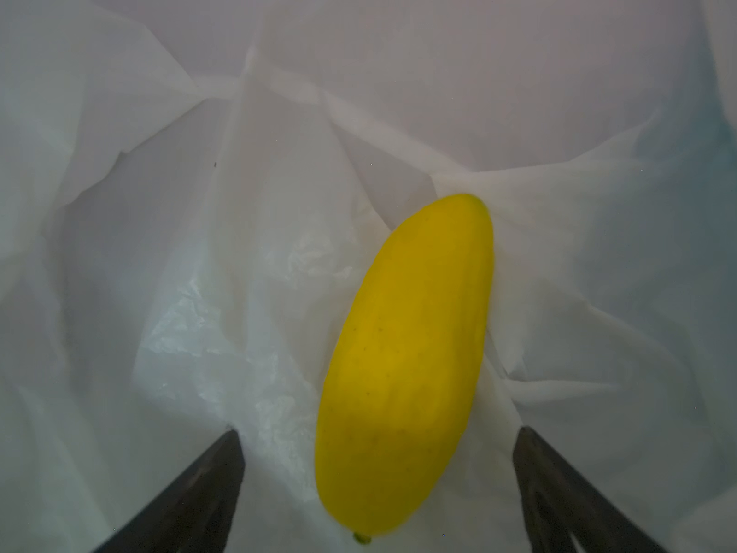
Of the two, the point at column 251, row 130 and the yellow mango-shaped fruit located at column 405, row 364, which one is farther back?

the point at column 251, row 130

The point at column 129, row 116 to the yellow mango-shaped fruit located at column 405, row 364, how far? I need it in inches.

9.0 inches

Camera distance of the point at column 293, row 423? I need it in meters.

0.146 meters

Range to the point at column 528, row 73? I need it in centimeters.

19.3 centimeters

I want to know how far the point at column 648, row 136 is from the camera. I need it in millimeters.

175 millimeters

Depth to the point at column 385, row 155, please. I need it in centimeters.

18.4 centimeters

